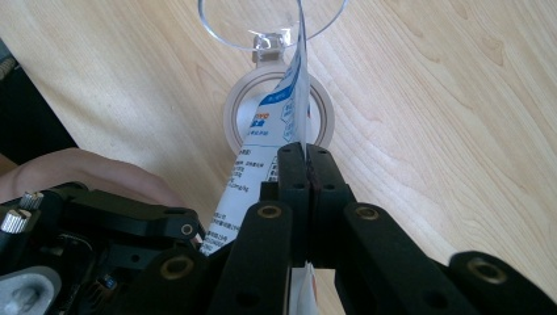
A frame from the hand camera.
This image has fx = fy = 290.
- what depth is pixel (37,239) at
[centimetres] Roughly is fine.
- Approx. 11 cm
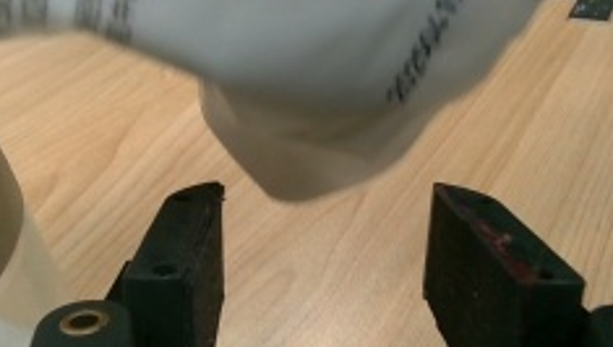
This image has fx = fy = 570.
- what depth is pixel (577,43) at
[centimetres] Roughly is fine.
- Approx. 31 cm
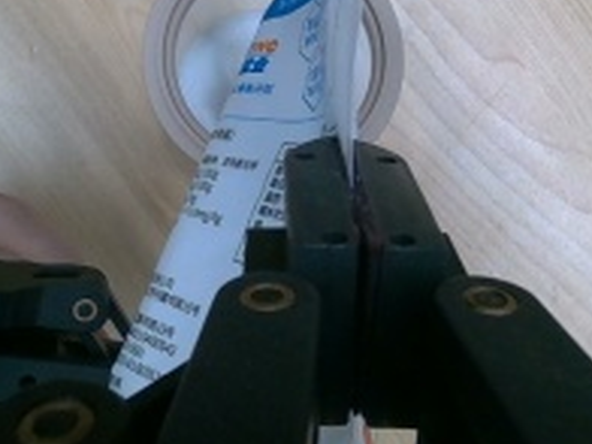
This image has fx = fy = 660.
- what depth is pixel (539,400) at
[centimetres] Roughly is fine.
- Approx. 6 cm
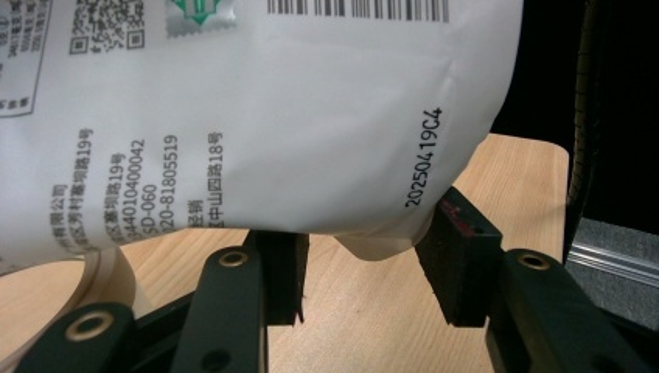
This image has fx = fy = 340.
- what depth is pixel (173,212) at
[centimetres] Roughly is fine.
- Approx. 6 cm
